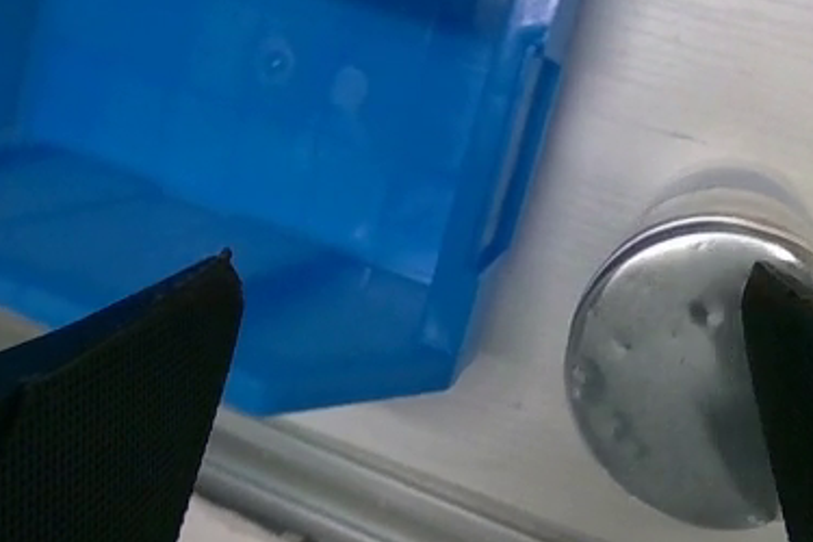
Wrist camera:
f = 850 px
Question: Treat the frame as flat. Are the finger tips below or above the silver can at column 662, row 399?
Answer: The finger tips appear above the silver can at column 662, row 399 in the frame.

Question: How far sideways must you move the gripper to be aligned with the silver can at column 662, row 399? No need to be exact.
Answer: Best guess: 3 cm right.

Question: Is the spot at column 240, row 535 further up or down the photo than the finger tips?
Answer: The spot at column 240, row 535 is further down in the photo.

